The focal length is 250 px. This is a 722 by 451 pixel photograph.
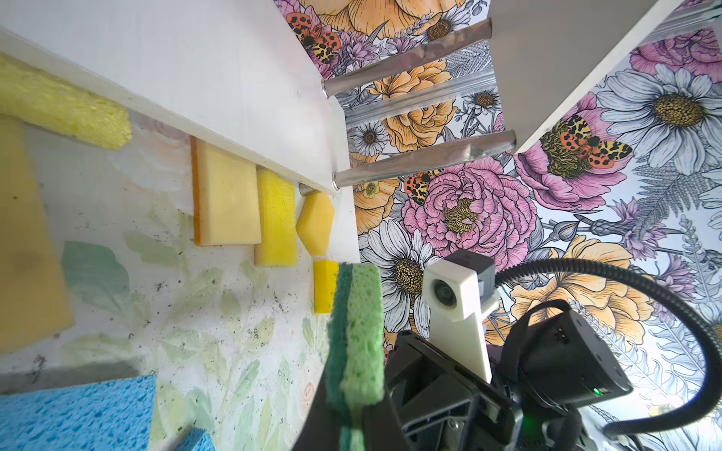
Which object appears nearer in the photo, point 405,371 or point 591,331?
point 405,371

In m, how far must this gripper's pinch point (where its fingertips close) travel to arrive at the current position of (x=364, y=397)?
0.03

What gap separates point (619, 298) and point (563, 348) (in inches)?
25.57

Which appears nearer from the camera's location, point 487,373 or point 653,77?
point 487,373

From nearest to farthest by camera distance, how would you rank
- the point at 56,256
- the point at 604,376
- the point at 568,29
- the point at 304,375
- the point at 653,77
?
the point at 56,256
the point at 604,376
the point at 568,29
the point at 304,375
the point at 653,77

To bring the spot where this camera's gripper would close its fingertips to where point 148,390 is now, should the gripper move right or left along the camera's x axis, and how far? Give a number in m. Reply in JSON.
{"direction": "left", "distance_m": 0.133}

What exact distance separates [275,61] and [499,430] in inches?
14.61

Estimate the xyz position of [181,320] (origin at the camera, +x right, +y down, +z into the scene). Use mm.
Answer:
(-143, 81, 213)

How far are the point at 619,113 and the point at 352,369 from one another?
95.2 cm

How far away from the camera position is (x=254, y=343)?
0.29 meters

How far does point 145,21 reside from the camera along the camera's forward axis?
149 millimetres

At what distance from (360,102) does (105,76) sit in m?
0.78

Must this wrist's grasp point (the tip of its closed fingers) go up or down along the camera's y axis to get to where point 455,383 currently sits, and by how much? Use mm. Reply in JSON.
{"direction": "down", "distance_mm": 54}

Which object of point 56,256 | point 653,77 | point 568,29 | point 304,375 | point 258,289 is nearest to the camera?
point 56,256

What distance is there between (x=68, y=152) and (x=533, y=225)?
859 millimetres

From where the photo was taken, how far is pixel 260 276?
31.3cm

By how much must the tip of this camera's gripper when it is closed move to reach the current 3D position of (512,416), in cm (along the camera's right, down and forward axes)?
(10.1, 6.6, 6.5)

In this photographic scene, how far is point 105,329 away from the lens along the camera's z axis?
165 millimetres

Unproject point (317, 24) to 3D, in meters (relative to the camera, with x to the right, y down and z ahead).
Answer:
(-0.073, -0.388, 0.546)

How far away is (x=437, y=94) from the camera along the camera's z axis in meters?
0.79

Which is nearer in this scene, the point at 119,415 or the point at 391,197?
the point at 119,415

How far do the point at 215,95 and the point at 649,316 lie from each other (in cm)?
95.0

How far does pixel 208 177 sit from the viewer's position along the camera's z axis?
23.8cm

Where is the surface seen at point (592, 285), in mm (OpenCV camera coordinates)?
(604, 160, 636)

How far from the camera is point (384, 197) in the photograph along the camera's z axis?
82.8 centimetres

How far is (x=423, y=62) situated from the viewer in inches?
16.05

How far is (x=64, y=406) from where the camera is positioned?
13.3 cm
